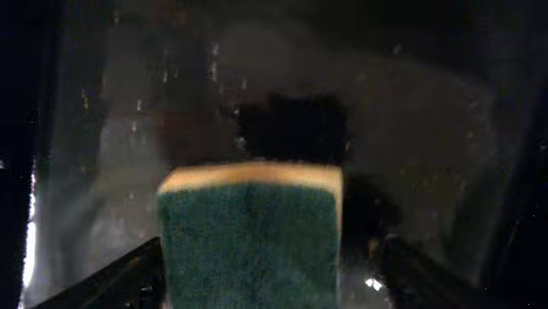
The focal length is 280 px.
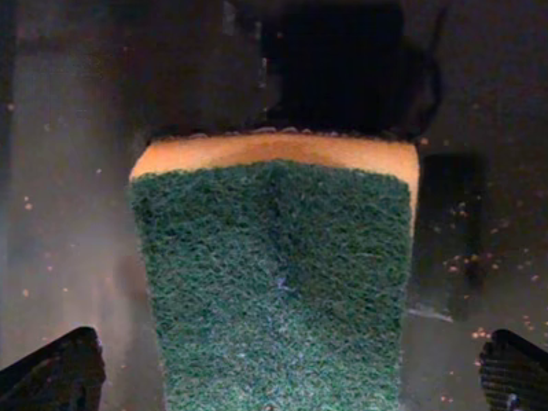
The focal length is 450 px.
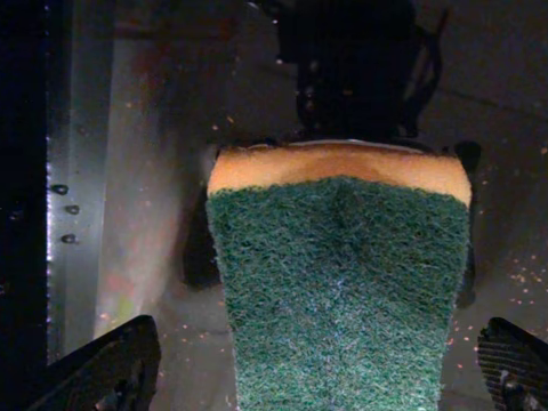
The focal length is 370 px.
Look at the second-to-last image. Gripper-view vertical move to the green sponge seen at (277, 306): up
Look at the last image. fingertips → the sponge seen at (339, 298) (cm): 2.2
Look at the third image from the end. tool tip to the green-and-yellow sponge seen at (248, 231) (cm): 2.2
